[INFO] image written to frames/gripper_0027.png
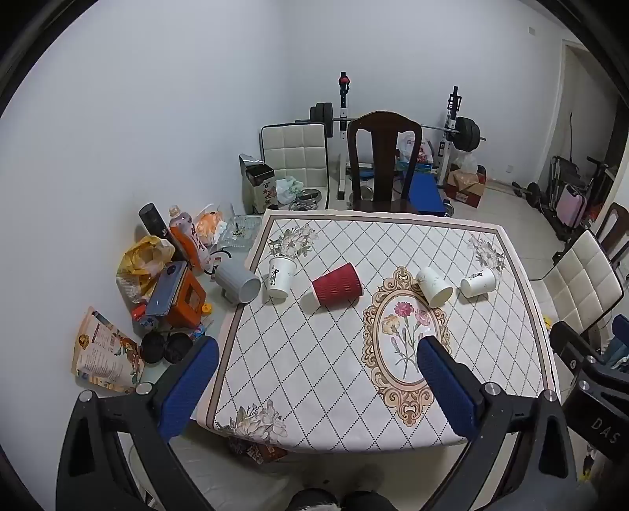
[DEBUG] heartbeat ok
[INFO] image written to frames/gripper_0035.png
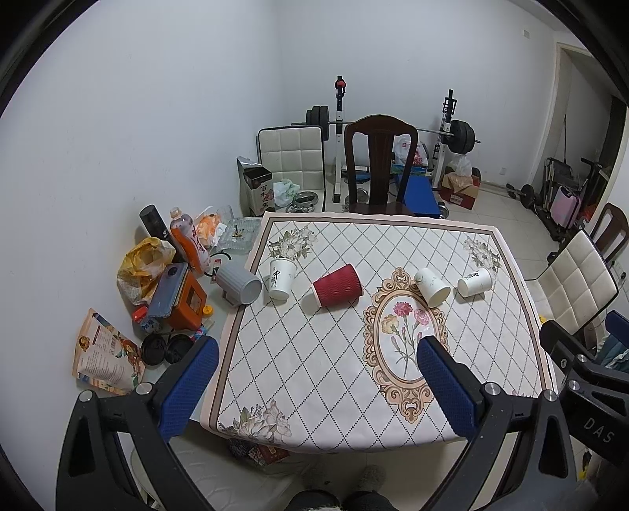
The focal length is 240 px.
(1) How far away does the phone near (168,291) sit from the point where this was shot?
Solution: About 491 mm.
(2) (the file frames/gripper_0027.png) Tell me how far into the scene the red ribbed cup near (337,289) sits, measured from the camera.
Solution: About 538 mm.
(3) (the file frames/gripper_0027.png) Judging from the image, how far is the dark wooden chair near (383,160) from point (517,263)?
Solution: About 895 mm.
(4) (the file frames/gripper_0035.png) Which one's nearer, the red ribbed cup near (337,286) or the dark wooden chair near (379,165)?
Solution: The red ribbed cup.
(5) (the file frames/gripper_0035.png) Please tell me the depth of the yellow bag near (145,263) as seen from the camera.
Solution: About 502 mm.
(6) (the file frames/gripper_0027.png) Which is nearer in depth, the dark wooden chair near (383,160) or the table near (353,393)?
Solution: The table.
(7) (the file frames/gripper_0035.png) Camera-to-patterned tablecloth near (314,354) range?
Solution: About 512 mm.
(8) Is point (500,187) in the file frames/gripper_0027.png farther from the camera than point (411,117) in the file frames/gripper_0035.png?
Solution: Yes.
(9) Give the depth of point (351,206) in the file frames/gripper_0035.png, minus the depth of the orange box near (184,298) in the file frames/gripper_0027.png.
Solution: 911 mm.
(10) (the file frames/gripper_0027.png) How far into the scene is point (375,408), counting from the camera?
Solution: About 414 mm.
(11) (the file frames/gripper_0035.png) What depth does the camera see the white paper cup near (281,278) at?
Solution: About 586 mm.
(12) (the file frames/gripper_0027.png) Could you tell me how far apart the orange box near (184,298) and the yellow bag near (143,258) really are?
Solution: About 156 mm.
